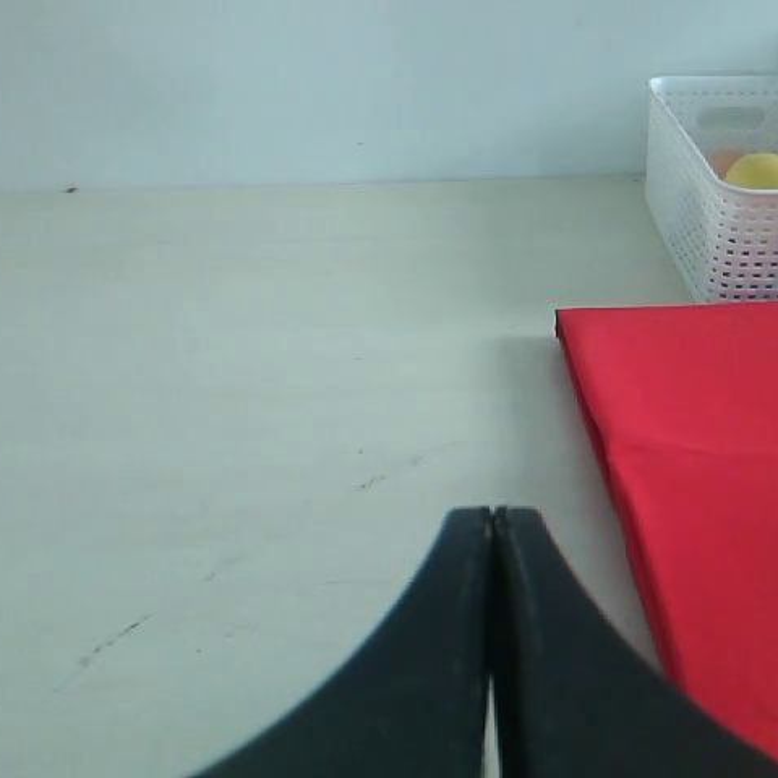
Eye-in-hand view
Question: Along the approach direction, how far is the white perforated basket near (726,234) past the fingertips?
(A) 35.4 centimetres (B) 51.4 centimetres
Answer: (A) 35.4 centimetres

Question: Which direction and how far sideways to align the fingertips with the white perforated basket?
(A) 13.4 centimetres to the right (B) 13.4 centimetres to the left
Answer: (A) 13.4 centimetres to the right

